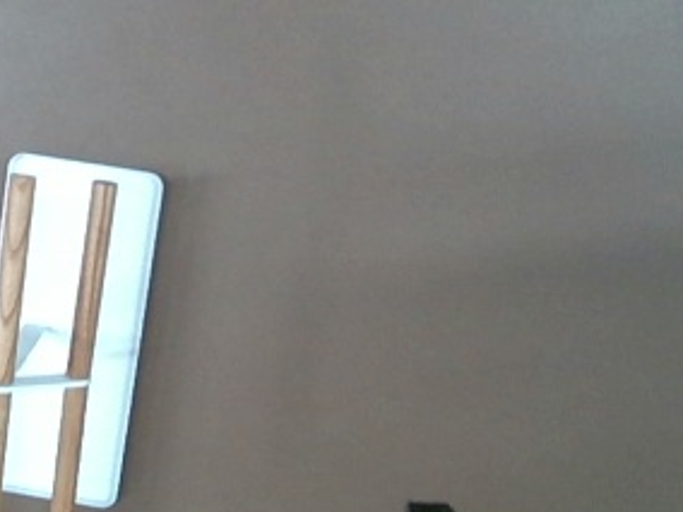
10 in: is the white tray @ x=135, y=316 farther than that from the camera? Yes.
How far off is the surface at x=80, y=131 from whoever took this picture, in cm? It's roughly 60.8 cm from the lens.
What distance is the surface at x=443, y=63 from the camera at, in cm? Looks like 62.7 cm.
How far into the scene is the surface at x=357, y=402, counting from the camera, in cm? Around 66.1 cm.
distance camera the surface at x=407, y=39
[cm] It's about 62.2 cm away.
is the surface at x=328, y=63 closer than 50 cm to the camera No.
